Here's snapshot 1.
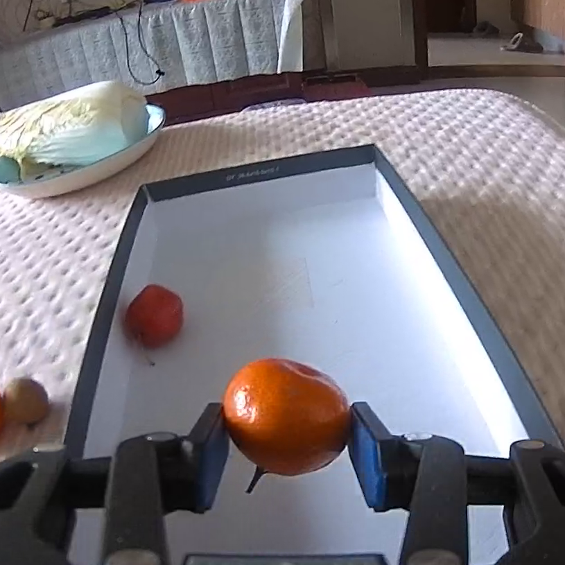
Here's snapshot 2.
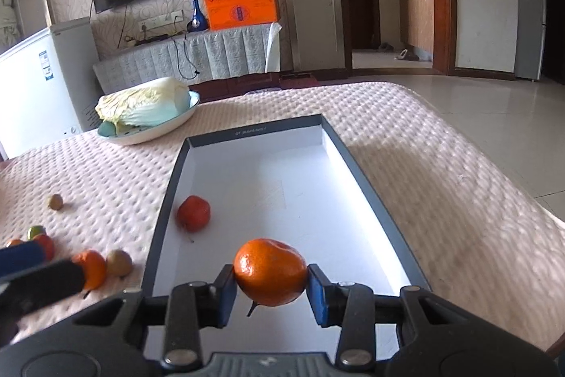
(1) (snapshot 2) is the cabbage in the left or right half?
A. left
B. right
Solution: A
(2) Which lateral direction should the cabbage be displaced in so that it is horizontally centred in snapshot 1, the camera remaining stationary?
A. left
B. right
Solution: B
